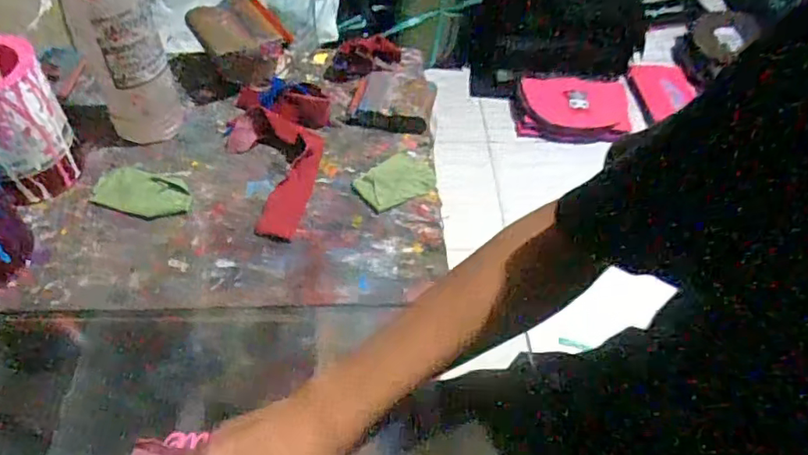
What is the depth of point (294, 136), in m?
0.629
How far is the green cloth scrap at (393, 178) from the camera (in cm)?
63.4
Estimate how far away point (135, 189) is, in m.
0.623
